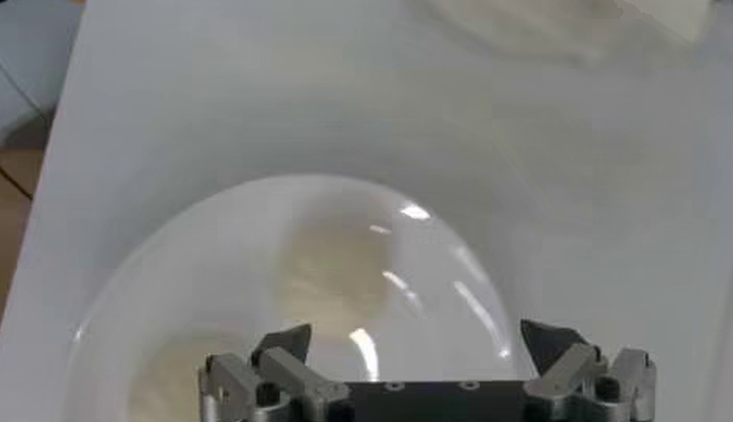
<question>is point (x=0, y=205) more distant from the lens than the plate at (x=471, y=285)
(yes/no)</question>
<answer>Yes</answer>
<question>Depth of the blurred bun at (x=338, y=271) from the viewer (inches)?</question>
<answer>15.3 inches from the camera.</answer>
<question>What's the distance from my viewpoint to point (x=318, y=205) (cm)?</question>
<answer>38.1 centimeters or so.</answer>
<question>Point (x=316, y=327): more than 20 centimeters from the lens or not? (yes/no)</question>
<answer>Yes</answer>
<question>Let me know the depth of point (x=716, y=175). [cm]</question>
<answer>Maybe 48.1 centimeters.</answer>
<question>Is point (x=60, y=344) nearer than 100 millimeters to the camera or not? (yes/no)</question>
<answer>No</answer>
